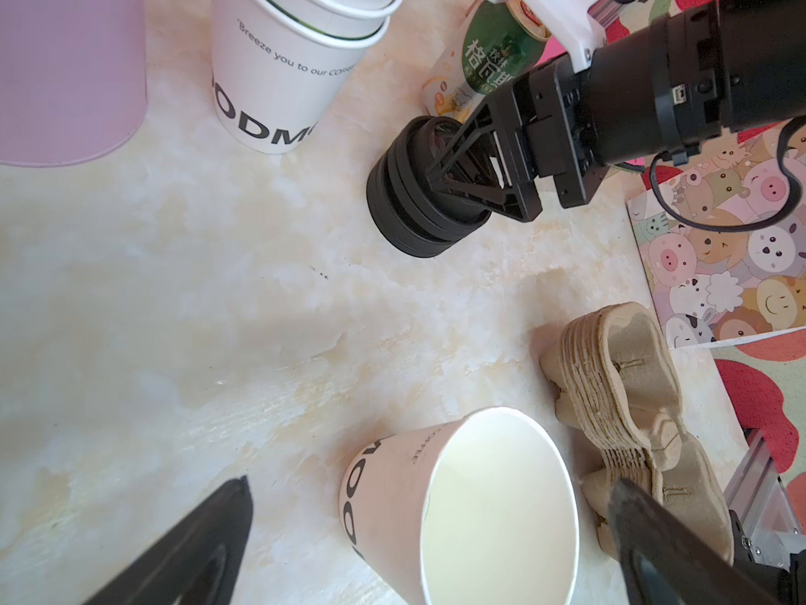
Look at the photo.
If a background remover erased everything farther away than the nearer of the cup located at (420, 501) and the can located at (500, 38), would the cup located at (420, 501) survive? Yes.
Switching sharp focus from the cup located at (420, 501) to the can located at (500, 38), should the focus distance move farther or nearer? Farther.
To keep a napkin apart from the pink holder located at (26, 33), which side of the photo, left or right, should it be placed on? Right.
